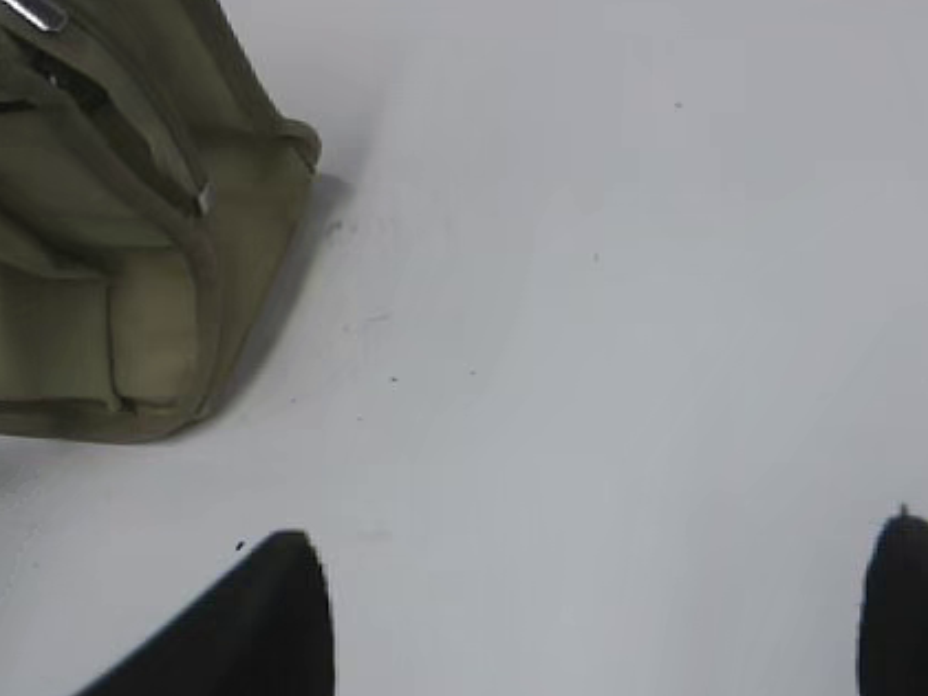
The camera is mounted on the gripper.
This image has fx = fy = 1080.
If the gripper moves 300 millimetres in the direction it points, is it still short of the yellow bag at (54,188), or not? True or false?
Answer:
false
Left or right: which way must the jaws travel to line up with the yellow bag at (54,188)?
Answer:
left
